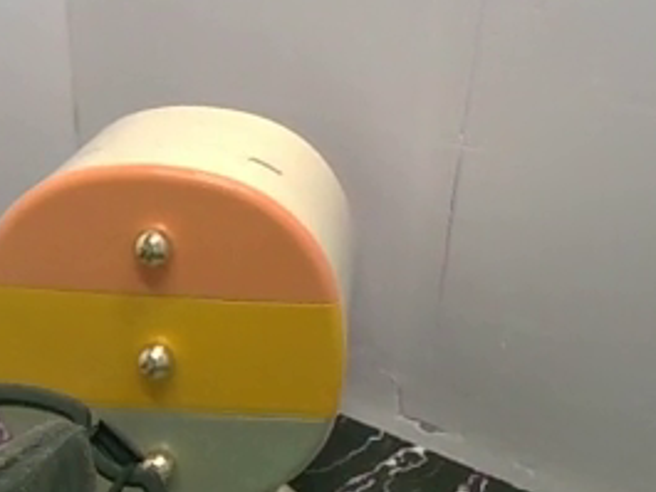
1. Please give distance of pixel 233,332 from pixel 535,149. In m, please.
The 3D distance between pixel 233,332 and pixel 535,149 comes to 0.249 metres.
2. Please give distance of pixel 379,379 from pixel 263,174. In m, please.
The 3D distance between pixel 379,379 and pixel 263,174 comes to 0.271 metres.
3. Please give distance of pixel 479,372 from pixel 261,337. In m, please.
The 3D distance between pixel 479,372 and pixel 261,337 comes to 0.221 metres.
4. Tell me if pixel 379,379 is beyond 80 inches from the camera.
No
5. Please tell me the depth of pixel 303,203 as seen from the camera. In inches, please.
From the viewpoint of this photo, pixel 303,203 is 26.9 inches away.
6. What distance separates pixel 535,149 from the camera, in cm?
Seen from the camera, pixel 535,149 lies at a depth of 74.8 centimetres.
